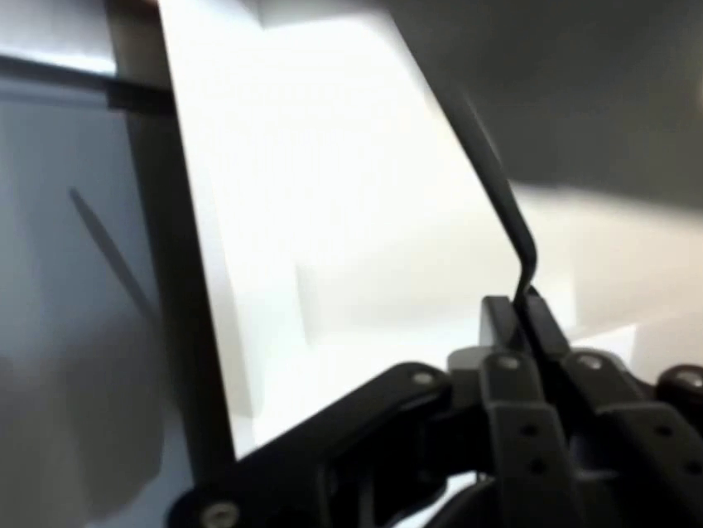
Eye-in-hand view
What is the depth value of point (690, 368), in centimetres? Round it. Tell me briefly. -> The distance from the camera to point (690, 368) is 12 cm.
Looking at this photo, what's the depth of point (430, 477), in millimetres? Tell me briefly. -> Looking through the camera, point (430, 477) is about 122 mm away.
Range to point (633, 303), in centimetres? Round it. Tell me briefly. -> The z-distance from the camera to point (633, 303) is 29 cm.
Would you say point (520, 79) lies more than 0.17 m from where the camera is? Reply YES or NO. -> YES.
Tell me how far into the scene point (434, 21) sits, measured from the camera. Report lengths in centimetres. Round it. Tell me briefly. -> The camera sees point (434, 21) at a depth of 29 cm.
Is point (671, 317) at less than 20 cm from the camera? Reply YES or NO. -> NO.
